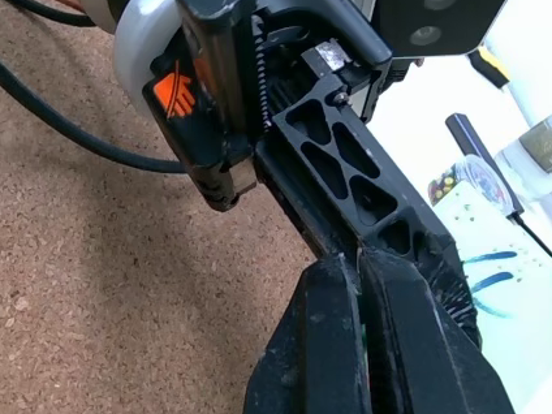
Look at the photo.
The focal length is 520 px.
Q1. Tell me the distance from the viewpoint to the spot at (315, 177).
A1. approx. 0.118m

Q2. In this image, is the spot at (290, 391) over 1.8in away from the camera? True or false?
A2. true

